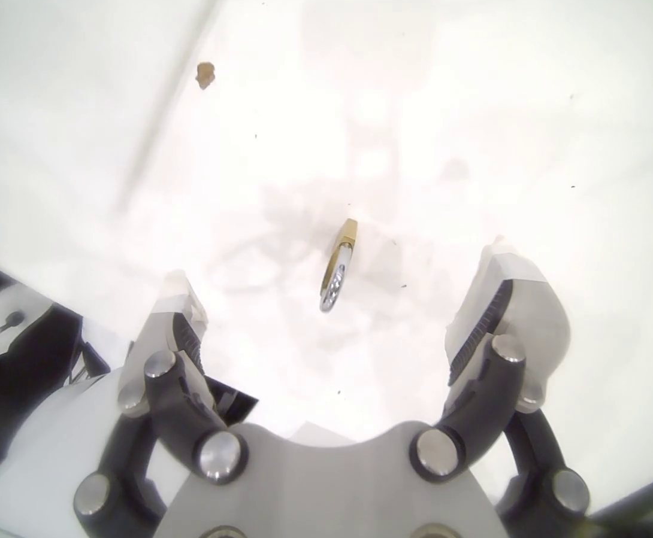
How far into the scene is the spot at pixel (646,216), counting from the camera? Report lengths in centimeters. Depth: 16.0 cm.
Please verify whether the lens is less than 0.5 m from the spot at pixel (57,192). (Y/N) Y
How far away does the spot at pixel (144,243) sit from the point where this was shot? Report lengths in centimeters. The spot at pixel (144,243) sits about 22.4 cm away.
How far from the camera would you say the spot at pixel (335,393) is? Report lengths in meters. Its depth is about 0.271 m.
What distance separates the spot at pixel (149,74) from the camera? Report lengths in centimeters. About 16.6 cm from the camera.
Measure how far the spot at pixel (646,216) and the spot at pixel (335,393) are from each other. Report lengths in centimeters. It comes to 26.9 cm.
